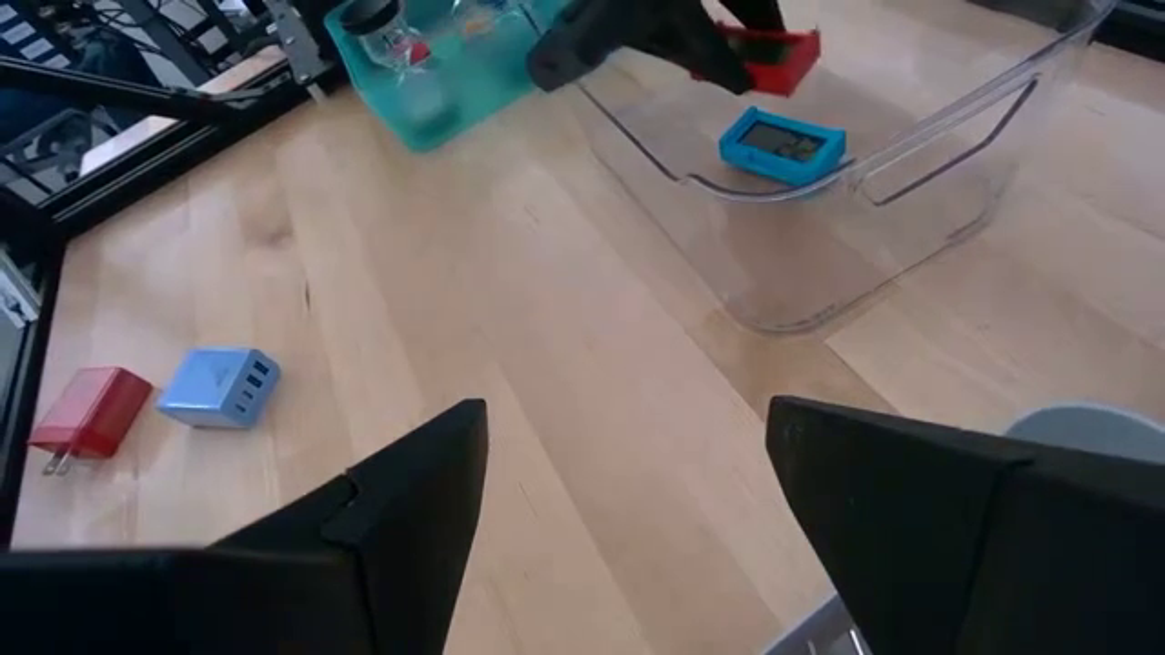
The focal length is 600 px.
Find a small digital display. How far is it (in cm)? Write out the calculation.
Location: (767, 137)
Endpoints: (747, 132), (816, 151)
Size in pixels = √((816 − 747)² + (151 − 132)²) = 72 px
Physical size ≈ 4.3 cm
Distance = focal length × physical size ÷ size in pixels = 600 × 4.3 ÷ 72 = 35.8 cm
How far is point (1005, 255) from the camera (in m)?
0.279
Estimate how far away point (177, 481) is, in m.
0.361
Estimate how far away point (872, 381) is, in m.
0.264
